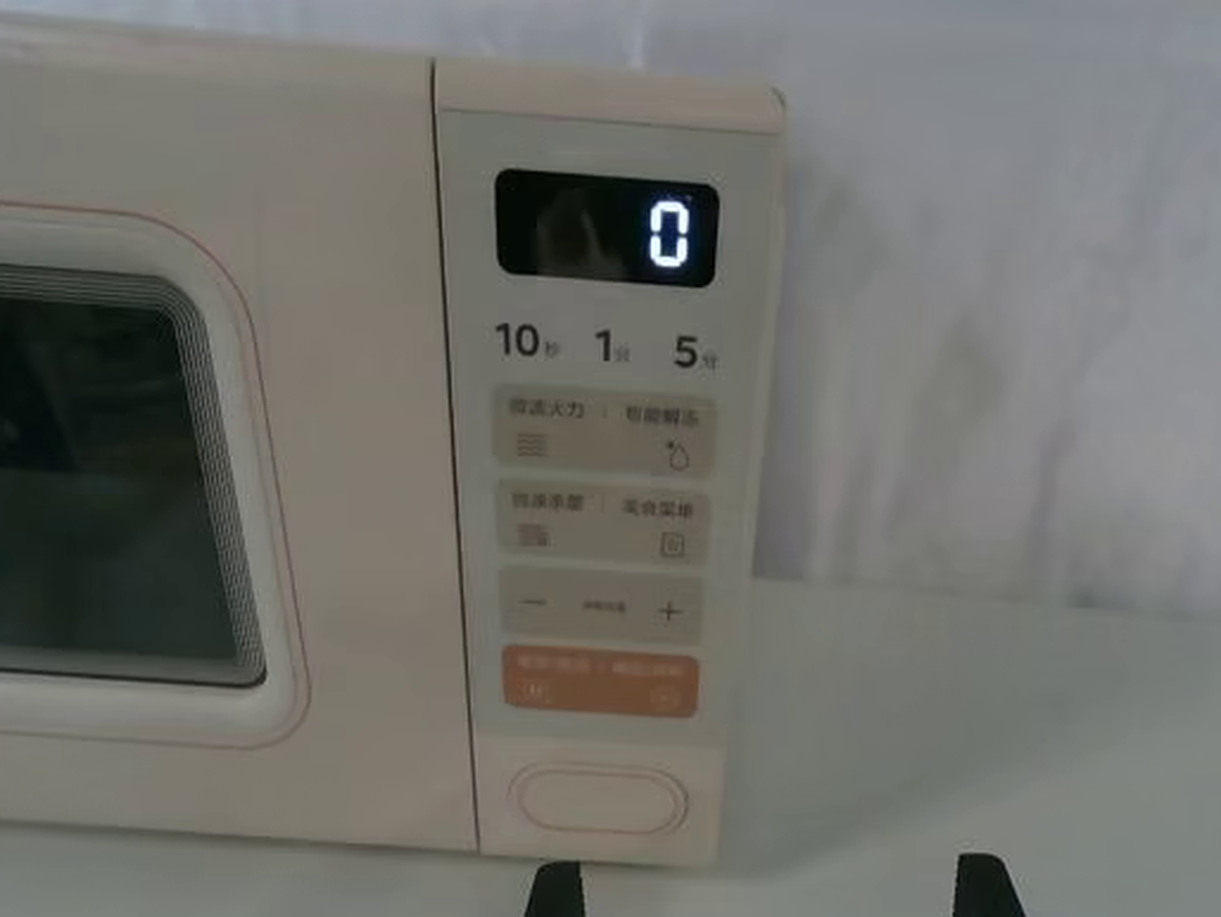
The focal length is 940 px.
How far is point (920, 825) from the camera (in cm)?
40.0
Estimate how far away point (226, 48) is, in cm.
22.9
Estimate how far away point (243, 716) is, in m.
0.33
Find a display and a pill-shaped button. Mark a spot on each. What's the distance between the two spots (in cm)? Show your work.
Display: pixel (606, 231), depth ≈ 24.6 cm
Pill-shaped button: pixel (597, 801), depth ≈ 34.3 cm
Difference across the image ≈ 17.4 cm
Depth difference = 34.3 - 24.6 = 9.7 cm
Total distance = sqrt(difference across the image^2 + depth difference^2) = sqrt(17.4^2 + 9.7^2) = 19.9 cm
